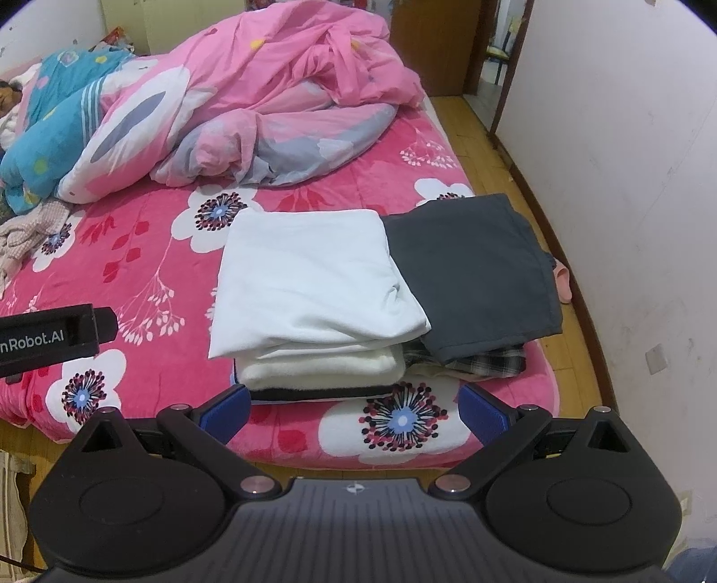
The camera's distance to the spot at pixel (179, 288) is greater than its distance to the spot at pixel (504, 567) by 23 inches.
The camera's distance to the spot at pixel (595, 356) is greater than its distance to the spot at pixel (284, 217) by 22 inches.
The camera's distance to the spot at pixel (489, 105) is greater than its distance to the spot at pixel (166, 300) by 60 inches.
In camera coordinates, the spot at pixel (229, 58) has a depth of 26 inches.
